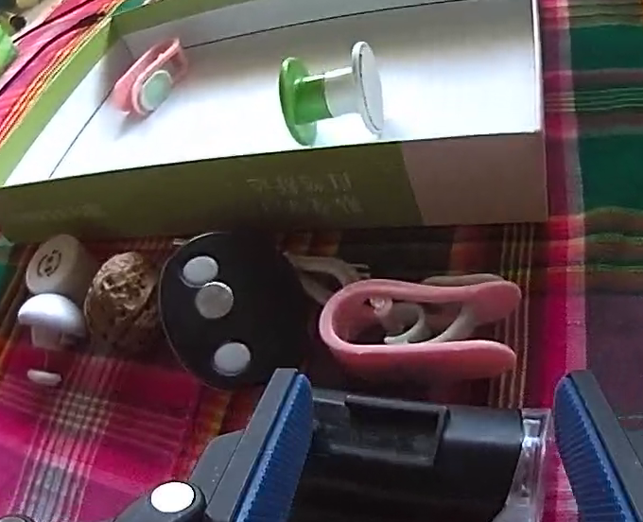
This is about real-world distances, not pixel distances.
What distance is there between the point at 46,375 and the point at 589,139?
0.203 meters

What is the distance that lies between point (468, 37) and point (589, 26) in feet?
0.177

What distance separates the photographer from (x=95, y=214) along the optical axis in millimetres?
213

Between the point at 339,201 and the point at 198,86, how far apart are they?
5.77 inches

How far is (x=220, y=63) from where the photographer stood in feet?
0.946

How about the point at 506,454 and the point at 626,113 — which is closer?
the point at 506,454

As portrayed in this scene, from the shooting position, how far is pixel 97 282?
171 millimetres

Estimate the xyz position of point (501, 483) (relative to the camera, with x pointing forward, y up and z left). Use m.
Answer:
(0.104, -0.044, -0.034)

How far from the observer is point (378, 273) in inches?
6.80

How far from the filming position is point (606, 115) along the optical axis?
0.592 feet

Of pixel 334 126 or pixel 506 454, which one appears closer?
pixel 506 454

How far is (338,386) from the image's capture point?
155mm

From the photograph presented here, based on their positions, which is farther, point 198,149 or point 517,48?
point 198,149

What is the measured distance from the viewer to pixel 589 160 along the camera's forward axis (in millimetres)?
171

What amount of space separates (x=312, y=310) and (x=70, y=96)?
20.5 cm

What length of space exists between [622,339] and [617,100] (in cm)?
9.8

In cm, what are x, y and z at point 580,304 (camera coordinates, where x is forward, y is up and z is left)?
(14.3, -1.2, -6.8)

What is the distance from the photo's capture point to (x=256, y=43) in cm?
28.9

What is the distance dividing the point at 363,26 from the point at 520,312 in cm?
17.6

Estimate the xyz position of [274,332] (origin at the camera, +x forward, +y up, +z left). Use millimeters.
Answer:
(160, -20, 13)

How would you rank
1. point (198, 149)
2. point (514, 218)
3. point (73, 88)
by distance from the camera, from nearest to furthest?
point (514, 218), point (198, 149), point (73, 88)

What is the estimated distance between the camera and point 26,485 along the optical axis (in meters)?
0.169

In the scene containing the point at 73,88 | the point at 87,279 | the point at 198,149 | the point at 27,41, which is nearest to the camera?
the point at 87,279
